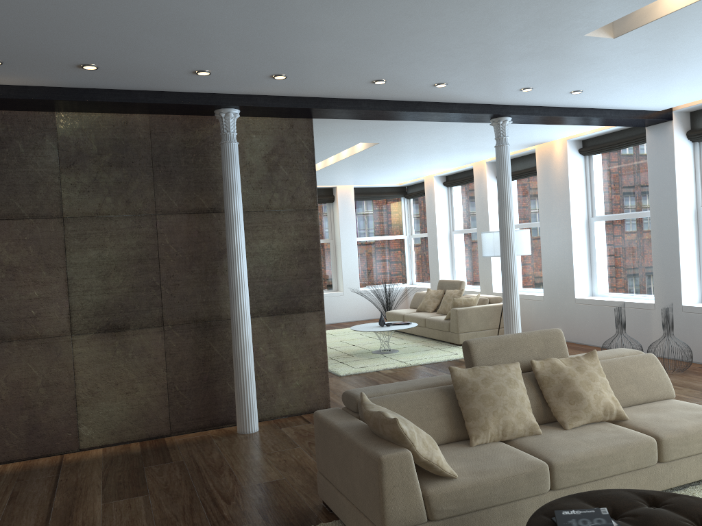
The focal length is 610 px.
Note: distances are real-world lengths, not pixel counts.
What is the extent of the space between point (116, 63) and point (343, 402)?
2.83 m

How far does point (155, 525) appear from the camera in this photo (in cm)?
365

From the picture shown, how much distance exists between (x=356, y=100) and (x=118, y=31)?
2.49 m

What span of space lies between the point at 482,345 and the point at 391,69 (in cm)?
232

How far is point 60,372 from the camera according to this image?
514 cm

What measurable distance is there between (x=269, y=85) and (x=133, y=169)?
143 cm

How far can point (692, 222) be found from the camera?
24.1 ft

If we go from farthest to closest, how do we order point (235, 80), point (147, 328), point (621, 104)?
point (621, 104), point (147, 328), point (235, 80)

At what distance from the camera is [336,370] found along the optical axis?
7.98 metres

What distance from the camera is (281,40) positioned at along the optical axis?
4.03 meters

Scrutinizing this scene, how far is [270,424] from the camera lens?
5.69 meters

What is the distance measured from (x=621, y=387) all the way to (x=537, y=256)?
244 inches

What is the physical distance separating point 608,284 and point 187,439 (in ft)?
20.7

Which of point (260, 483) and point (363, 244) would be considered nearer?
point (260, 483)

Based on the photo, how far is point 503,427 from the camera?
3609 mm

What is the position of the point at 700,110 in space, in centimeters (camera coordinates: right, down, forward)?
(415, -181, 721)

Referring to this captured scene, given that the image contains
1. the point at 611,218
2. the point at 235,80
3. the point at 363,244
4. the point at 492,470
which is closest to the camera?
the point at 492,470

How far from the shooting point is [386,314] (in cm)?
1157

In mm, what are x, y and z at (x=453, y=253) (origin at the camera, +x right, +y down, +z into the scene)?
(2124, -206, 12602)

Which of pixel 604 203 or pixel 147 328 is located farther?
pixel 604 203

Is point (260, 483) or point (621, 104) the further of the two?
point (621, 104)

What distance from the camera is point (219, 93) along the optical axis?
5230 millimetres

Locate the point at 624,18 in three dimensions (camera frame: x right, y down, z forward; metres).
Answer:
(1.94, -1.74, 4.31)
